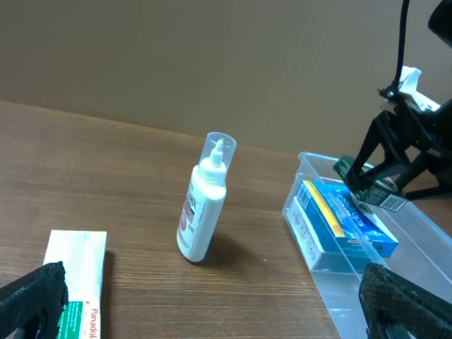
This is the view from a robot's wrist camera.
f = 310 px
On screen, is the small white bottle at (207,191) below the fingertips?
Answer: No.
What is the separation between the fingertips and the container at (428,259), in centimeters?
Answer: About 36.0 centimeters.
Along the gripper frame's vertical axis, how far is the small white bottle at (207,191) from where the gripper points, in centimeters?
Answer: Down 7.2 centimeters.
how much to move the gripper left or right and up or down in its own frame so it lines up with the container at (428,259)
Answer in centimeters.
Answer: Right 24.6 centimeters, down 17.3 centimeters.
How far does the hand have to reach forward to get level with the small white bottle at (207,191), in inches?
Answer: About 7.0 inches.
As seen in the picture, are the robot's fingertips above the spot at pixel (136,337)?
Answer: Yes.
